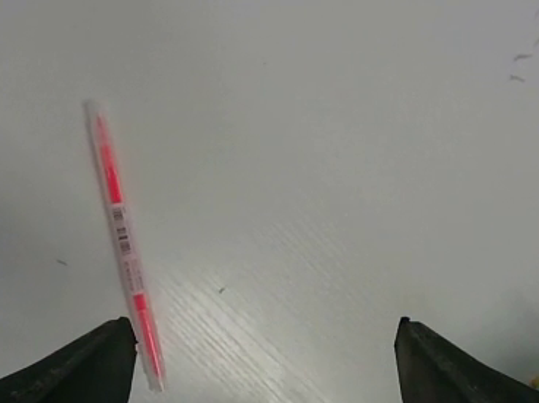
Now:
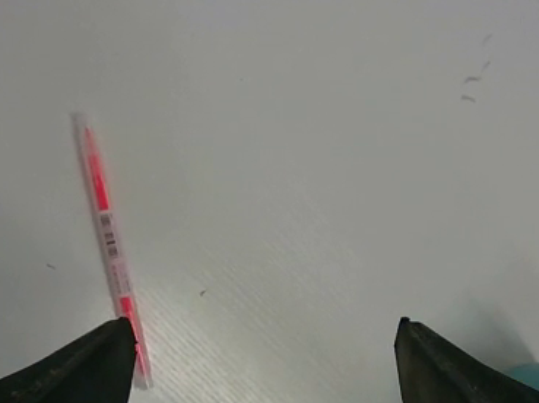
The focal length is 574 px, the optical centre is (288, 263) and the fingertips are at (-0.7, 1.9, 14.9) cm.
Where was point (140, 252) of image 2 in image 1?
[154, 247]
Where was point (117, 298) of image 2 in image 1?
[130, 296]
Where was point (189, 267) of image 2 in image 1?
[206, 264]
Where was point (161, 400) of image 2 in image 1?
[179, 401]
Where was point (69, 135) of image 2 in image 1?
[81, 124]
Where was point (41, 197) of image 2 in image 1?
[51, 191]
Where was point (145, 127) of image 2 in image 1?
[160, 116]
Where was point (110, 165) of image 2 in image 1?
[123, 156]
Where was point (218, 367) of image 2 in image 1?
[238, 368]
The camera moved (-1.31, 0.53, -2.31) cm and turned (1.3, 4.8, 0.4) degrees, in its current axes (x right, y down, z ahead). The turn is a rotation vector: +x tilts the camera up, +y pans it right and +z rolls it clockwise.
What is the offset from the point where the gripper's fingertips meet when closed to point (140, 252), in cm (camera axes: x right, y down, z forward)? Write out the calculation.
Same point in image 1: (154, 247)
Lens distortion: small
With the camera's turn undone = (154, 247) rotated by (-1.3, -4.8, -0.4) degrees = (102, 261)
Parallax in x = 102 − 140 = -38 px
Pixels from centre = 102 − 288 = -186 px
Depth = (focal length × move right − pixels from centre × move ahead) / parallax = (574 × (-1.31) − (-186) × (-2.31)) / (-38) = (-751.94 − 429.66) / (-38) = -1181.6 / (-38) = 31.1 cm
Right of the camera = (x − centre x) × depth / focal length = (140 − 288) × 31.1 / 574 = -8.0 cm
Down from the camera = (y − centre y) × depth / focal length = (252 − 263) × 31.1 / 574 = -0.6 cm
From the fingertips = (right, down, depth) − fingertips = (-8.0, -0.6, 31.1) − (-0.7, 1.9, 14.9) = (-7.3, -2.5, 16.2) cm
Between the fingers? no
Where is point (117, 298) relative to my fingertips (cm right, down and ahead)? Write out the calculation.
Same point in image 1: (130, 296)
Lens distortion: small
With the camera's turn undone = (130, 296) rotated by (-1.3, -4.8, -0.4) degrees = (77, 311)
Parallax in x = 77 − 117 = -40 px
Pixels from centre = 77 − 288 = -211 px
Depth = (focal length × move right − pixels from centre × move ahead) / parallax = (574 × (-1.31) − (-211) × (-2.31)) / (-40) = (-751.94 − 487.41) / (-40) = -1239.35 / (-40) = 31.0 cm
Right of the camera = (x − centre x) × depth / focal length = (117 − 288) × 31.0 / 574 = -9.2 cm
Down from the camera = (y − centre y) × depth / focal length = (298 − 263) × 31.0 / 574 = 1.9 cm
From the fingertips = (right, down, depth) − fingertips = (-9.2, 1.9, 31.0) − (-0.7, 1.9, 14.9) = (-8.5, 0.0, 16.1) cm
Between the fingers? no
